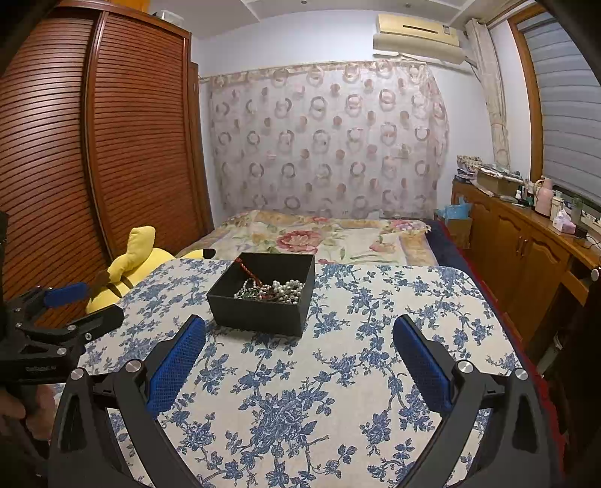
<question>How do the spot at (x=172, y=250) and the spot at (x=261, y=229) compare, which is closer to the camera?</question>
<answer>spot at (x=172, y=250)</answer>
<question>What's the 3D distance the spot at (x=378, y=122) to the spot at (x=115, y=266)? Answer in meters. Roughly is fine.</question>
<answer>2.1</answer>
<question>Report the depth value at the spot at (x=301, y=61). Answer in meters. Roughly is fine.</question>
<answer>1.6</answer>
